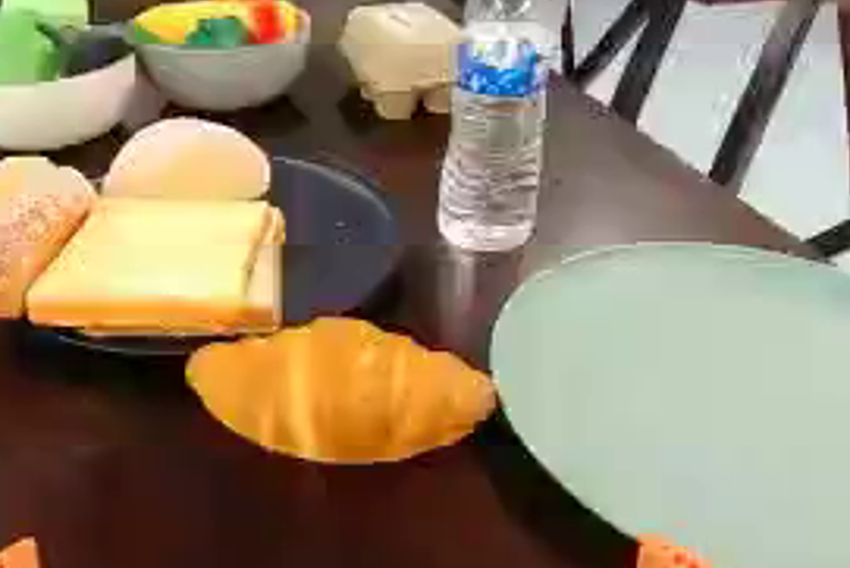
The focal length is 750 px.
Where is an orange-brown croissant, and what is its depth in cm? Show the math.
Pixel: (343, 393)
Edge pixels: (192, 390), (490, 390)
Apparent size = 490 - 192 = 298 px
Real size ≈ 13.6 cm
Depth = focal length * real size / apparent size = 750 * 13.6 / 298 = 34.2 cm
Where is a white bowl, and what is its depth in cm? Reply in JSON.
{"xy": [29, 105], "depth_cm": 55.2}
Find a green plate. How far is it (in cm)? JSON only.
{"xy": [801, 428], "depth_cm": 34.1}
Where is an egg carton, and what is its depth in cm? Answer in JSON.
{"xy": [403, 61], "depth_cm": 62.1}
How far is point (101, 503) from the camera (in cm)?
31.8
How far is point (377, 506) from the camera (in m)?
0.316
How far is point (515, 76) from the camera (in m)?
0.407
